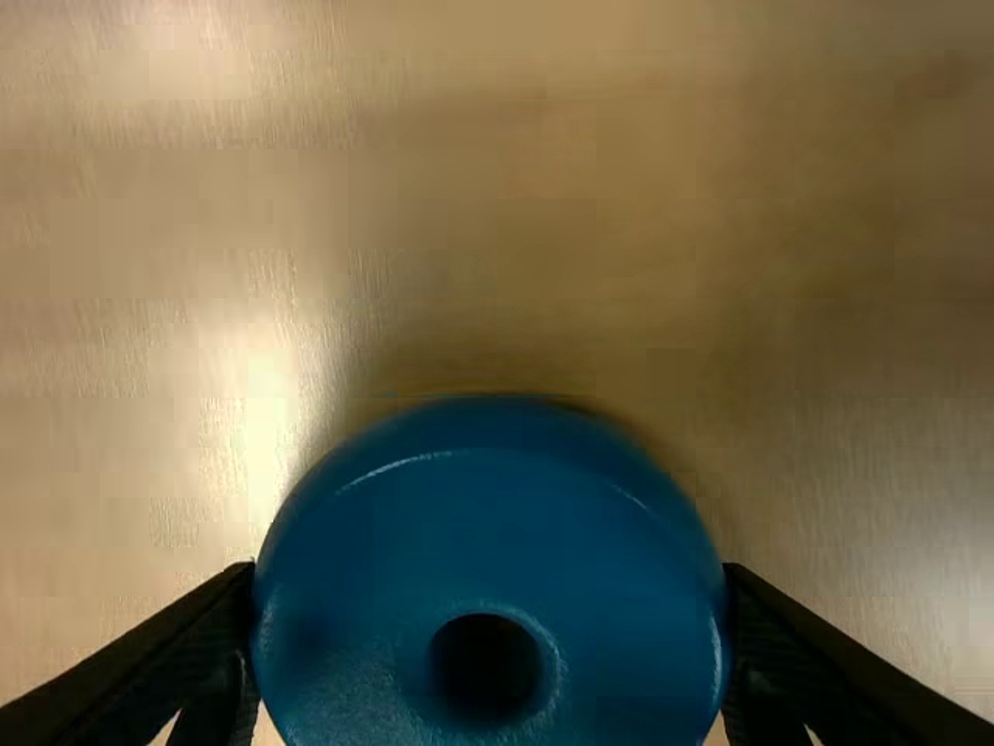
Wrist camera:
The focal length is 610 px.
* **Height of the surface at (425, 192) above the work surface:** 0.0 cm
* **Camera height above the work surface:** 8.8 cm
